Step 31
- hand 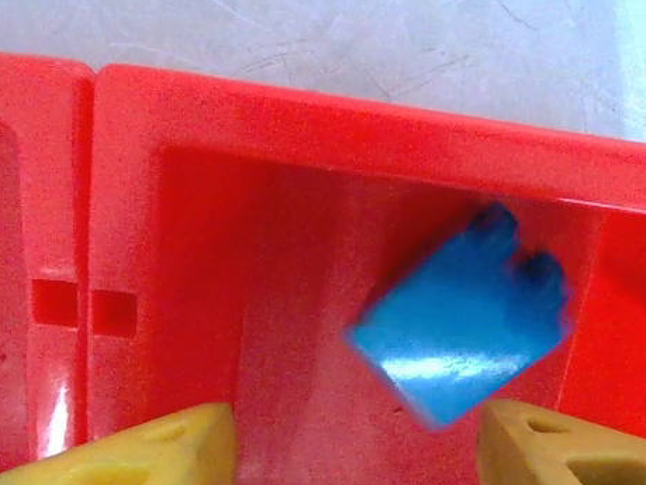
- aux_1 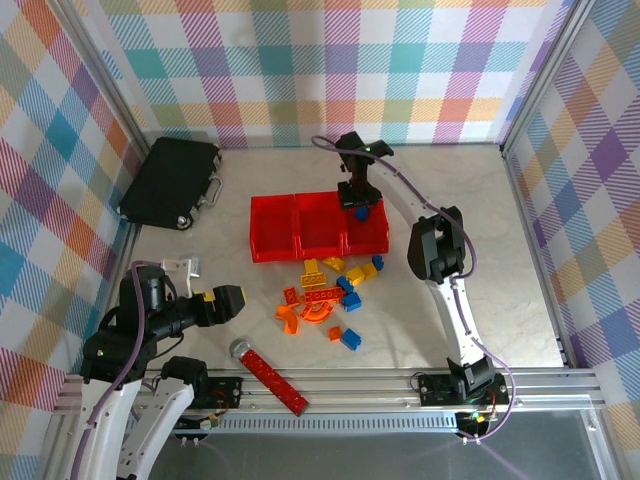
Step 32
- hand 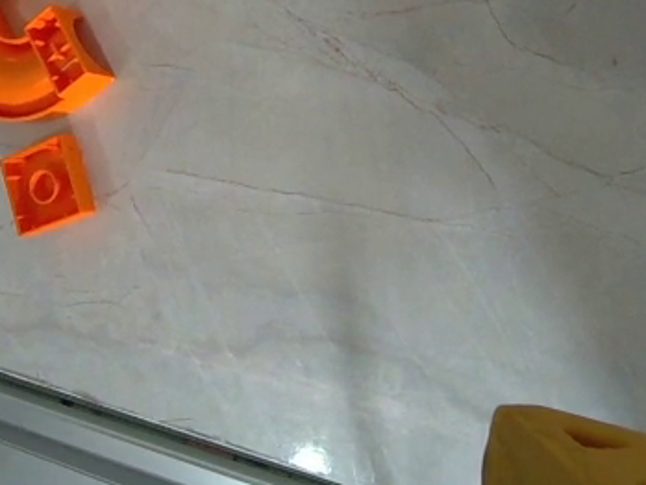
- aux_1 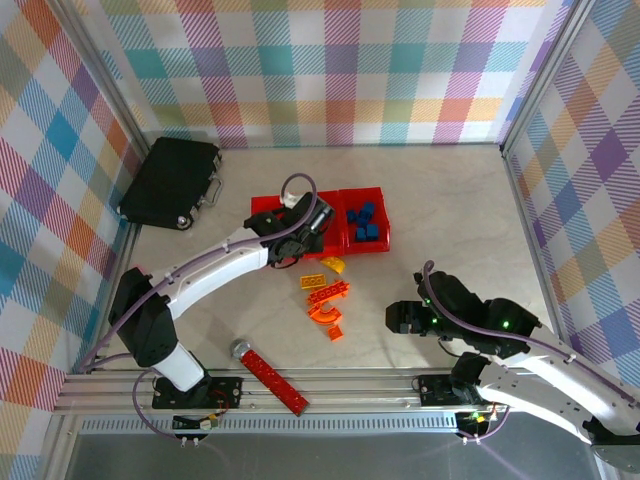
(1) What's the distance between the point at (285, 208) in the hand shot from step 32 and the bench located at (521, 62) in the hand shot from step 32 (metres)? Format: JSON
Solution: {"answer_m": 0.087}
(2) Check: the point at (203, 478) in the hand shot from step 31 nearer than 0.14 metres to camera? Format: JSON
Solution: {"answer": true}
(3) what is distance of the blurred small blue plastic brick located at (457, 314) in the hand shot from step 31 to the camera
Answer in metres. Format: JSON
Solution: {"answer_m": 0.124}
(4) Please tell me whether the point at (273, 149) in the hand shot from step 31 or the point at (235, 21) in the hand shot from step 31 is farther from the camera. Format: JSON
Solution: {"answer": "point at (235, 21) in the hand shot from step 31"}
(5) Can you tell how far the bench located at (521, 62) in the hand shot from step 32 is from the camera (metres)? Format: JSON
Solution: {"answer_m": 0.224}
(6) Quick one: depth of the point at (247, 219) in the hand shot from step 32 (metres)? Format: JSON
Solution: {"answer_m": 0.254}
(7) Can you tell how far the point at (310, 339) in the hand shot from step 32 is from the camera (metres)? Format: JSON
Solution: {"answer_m": 0.251}
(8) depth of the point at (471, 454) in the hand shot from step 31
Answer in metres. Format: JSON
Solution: {"answer_m": 0.171}
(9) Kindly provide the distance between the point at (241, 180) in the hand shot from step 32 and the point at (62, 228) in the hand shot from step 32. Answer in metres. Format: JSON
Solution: {"answer_m": 0.079}
